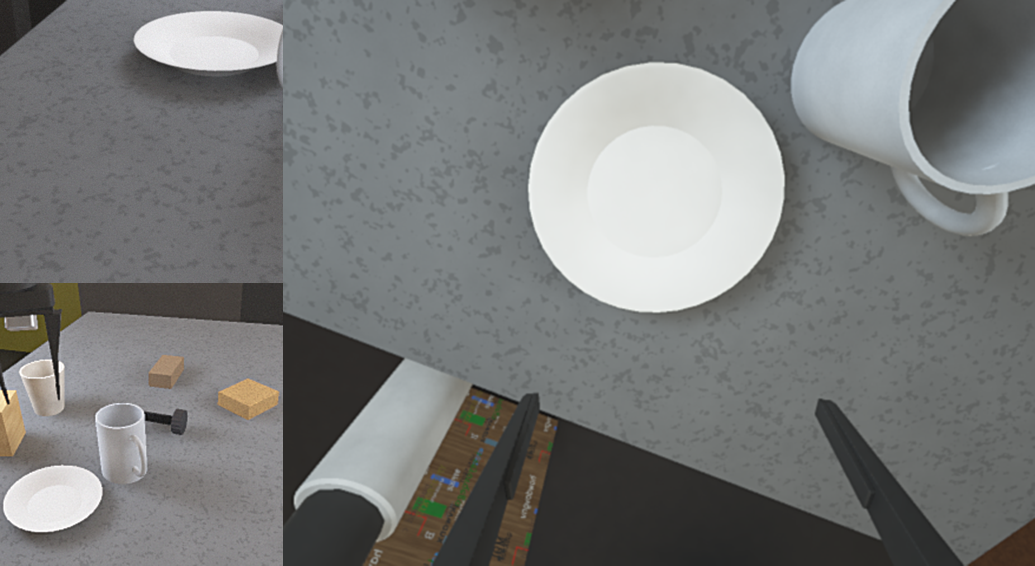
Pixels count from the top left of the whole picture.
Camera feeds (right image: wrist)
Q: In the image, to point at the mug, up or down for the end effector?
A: up
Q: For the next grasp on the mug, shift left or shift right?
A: right
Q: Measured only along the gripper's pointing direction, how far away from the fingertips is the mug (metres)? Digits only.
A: 0.141
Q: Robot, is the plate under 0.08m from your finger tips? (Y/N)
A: N.
